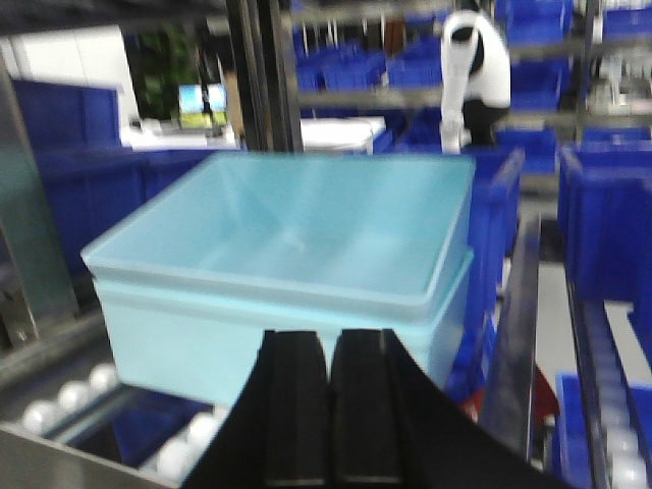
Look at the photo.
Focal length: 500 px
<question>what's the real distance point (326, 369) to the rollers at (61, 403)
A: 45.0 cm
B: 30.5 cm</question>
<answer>A</answer>
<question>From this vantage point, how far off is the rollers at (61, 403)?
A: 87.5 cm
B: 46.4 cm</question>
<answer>B</answer>
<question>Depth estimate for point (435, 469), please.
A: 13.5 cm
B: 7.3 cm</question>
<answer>B</answer>
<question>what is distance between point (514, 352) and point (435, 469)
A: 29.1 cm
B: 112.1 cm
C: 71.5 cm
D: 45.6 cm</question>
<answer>D</answer>
